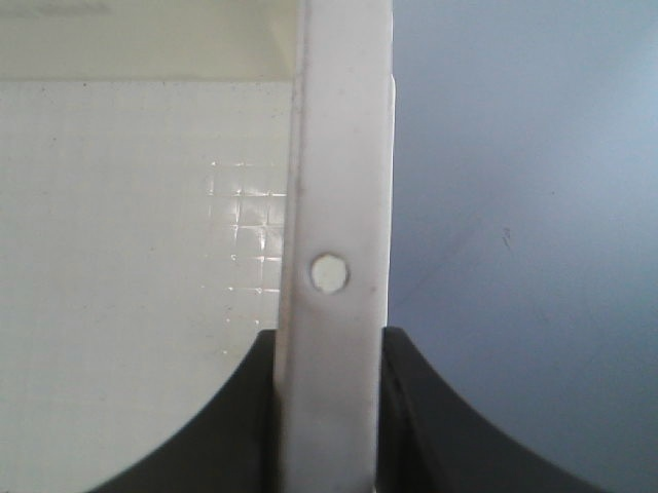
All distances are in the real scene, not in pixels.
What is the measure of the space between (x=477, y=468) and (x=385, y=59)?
2.55 inches

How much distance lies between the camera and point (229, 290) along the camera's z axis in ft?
1.01

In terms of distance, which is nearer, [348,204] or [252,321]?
[348,204]

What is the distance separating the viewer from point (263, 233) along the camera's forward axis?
30.9 centimetres

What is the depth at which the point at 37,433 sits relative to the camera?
307mm

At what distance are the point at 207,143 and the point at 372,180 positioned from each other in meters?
0.25

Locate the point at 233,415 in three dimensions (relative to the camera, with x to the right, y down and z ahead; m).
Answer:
(-0.015, 0.030, 0.082)

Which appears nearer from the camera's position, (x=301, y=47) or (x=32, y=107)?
(x=301, y=47)

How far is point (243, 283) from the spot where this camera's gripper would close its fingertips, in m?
0.19

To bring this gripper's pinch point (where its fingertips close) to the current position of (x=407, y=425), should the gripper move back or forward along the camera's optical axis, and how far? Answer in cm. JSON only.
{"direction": "back", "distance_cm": 3.1}

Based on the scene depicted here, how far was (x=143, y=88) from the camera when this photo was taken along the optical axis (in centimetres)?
31.7

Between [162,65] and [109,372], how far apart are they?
6.89 inches

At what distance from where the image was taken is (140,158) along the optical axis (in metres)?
0.32

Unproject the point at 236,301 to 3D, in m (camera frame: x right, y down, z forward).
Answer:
(-0.056, 0.043, 0.307)

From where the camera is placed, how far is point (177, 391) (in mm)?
296

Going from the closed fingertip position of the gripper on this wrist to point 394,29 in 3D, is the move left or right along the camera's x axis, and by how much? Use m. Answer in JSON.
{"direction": "right", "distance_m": 0.077}

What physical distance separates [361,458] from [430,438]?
12mm

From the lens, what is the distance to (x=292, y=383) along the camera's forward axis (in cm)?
8.2

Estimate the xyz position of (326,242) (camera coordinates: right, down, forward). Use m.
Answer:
(-0.001, 0.002, 0.088)

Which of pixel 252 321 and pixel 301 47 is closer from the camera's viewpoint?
pixel 301 47

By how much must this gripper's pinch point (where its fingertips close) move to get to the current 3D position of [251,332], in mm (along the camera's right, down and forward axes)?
(-47, 31, 185)

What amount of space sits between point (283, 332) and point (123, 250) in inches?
9.73

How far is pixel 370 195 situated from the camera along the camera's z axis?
8.4cm

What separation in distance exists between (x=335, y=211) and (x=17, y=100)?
0.32 meters

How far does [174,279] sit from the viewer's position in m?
0.31
